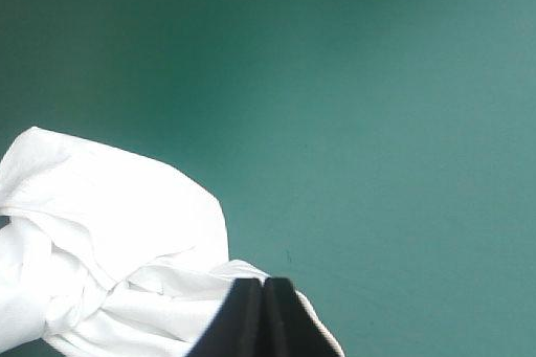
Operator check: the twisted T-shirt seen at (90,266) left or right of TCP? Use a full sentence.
The lateral correction needed for the twisted T-shirt seen at (90,266) is to the left.
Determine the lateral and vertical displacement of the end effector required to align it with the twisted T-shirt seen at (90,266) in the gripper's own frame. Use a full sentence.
The sideways and vertical offset from the gripper's axis to the twisted T-shirt seen at (90,266) is 0.125 m to the left and 0.125 m down.
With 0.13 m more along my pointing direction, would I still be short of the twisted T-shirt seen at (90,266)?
yes
